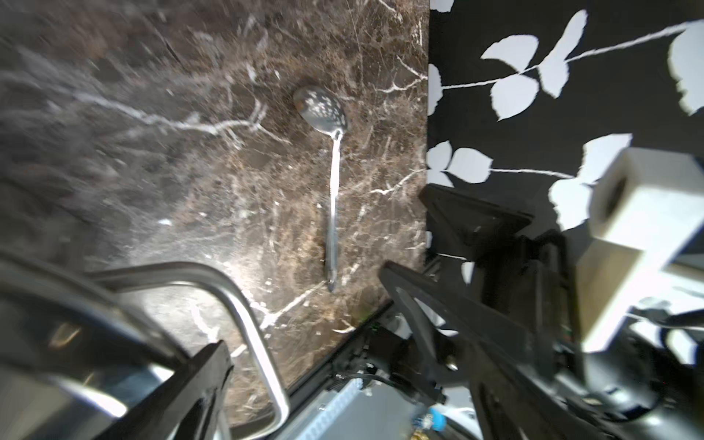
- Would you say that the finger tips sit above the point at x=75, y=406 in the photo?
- Yes.
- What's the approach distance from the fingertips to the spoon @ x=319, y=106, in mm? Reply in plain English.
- Looking down the gripper's axis, the fingertips are behind the spoon @ x=319, y=106 by 273 millimeters.
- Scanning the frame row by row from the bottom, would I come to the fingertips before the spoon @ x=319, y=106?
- Yes.
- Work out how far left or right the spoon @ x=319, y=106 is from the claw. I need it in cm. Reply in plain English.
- The horizontal offset in the image from the tool tip to the spoon @ x=319, y=106 is 3.4 centimeters left.
